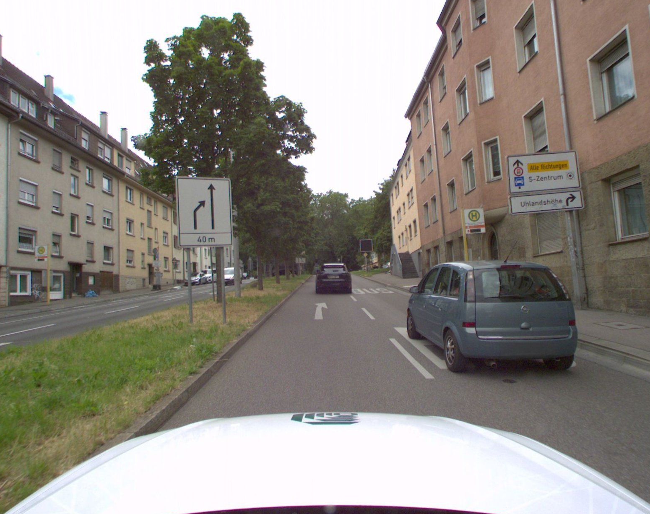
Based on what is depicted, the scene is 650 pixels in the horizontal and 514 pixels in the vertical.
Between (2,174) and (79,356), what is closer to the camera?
(79,356)

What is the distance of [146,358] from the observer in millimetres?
5390

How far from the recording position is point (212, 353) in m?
6.25

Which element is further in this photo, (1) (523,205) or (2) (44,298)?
(2) (44,298)

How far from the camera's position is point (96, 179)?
32.9 m

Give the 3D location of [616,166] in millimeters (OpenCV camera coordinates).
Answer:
(6634, -2035, 9381)

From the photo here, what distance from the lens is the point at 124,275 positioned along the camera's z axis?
120 feet

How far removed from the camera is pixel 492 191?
605 inches

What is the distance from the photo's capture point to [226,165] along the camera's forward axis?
1304cm

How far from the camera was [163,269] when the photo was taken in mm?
45741

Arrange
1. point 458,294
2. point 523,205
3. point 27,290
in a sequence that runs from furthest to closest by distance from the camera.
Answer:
point 27,290, point 523,205, point 458,294

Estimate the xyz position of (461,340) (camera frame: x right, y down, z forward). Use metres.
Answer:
(1.83, 1.12, 5.52)

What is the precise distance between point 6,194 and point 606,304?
2891cm

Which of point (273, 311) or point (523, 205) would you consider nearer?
point (523, 205)

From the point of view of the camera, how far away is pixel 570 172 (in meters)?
10.5

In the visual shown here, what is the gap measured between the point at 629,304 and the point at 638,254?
1157 mm

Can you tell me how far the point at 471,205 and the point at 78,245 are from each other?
27674 mm

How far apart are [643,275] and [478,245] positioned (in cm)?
911

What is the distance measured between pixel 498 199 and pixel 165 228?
40.7m

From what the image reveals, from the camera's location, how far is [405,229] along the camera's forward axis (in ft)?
131

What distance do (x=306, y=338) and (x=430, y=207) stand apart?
740 inches

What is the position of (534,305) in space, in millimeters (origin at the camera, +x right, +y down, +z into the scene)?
(2532, 577, 4960)

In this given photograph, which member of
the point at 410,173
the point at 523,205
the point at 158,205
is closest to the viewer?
the point at 523,205
